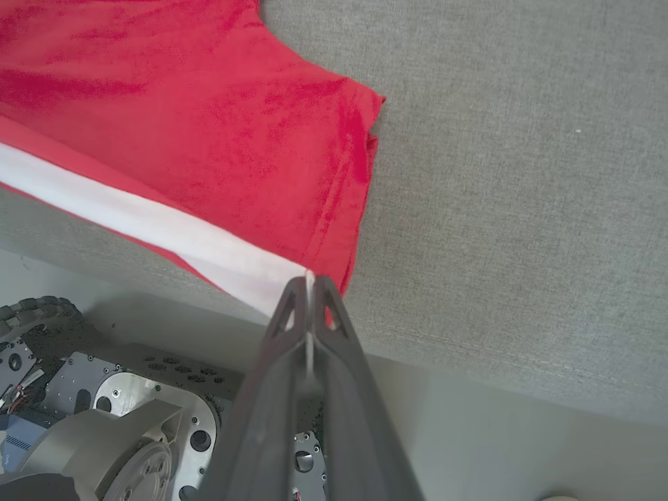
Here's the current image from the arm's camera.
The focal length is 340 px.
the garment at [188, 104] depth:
210 millimeters
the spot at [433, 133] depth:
201 millimeters
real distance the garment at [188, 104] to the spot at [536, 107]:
201 millimeters
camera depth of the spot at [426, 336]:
207 millimeters
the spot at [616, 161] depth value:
192 millimeters
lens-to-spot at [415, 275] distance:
205 millimeters
